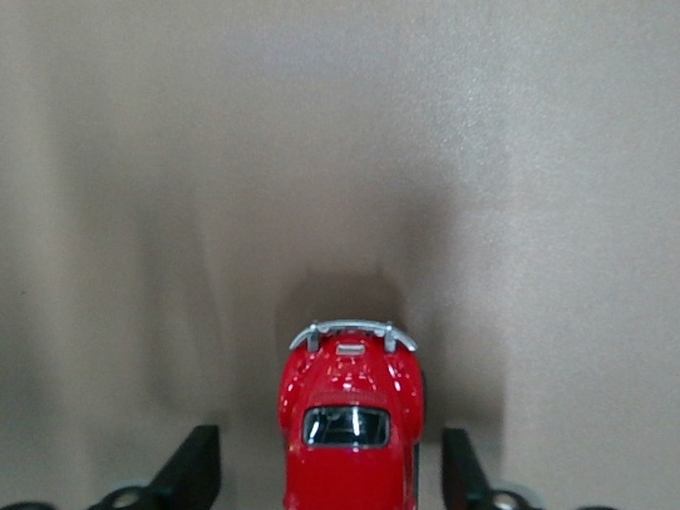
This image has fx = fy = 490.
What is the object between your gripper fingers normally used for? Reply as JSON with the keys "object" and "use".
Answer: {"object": "toy car", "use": "playing with or displaying as a model"}
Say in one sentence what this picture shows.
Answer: A red toy car with a silver bumper sits on a plain greyish-beige surface between two black gripper fingers.
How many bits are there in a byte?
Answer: Eight bits
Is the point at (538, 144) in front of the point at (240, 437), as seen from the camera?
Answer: yes
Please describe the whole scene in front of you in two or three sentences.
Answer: A shiny red toy car with a silver bumper and a dark rear window is at the bottom of the view, between my two black gripper fingers. The surface around it is plain and greyish-beige, with soft shadows and a faint sheen from the light. Nothing else is lying on the surface.
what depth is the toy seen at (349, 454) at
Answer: Close to 122 millimetres.
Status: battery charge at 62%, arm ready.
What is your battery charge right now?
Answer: My battery charge is at 62%.
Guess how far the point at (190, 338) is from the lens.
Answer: That's 164 millimetres.
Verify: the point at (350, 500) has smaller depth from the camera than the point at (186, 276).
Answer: yes
